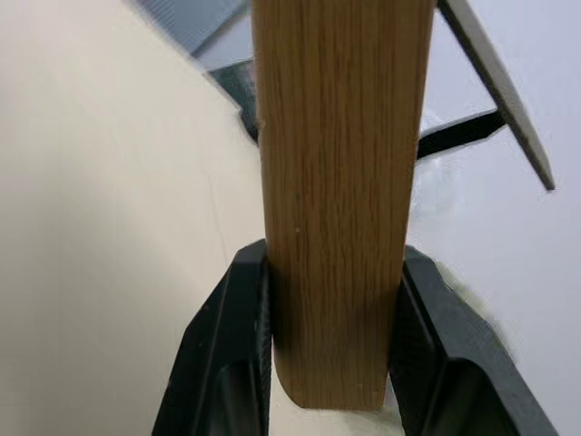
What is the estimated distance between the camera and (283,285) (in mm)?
76

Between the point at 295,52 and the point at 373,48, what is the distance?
0.013 meters

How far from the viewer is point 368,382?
0.280 feet

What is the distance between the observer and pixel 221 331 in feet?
0.204

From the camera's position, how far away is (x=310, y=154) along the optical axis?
0.216 feet

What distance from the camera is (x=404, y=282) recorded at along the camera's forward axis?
7.2 cm

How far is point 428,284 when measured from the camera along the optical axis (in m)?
0.069

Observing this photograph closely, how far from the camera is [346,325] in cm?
7.8

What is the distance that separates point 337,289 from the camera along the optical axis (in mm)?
74

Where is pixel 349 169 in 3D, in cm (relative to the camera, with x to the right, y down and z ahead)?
(1.2, -0.9, 6.6)

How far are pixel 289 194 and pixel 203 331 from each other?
1.16 inches

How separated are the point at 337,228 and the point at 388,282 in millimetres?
16

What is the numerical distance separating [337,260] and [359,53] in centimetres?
3.8

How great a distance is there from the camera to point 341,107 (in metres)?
0.063

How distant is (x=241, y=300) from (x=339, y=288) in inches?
0.82

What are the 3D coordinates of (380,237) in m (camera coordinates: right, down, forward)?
(0.019, 0.004, 0.069)

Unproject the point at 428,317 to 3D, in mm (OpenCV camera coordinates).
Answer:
(25, 18, 62)
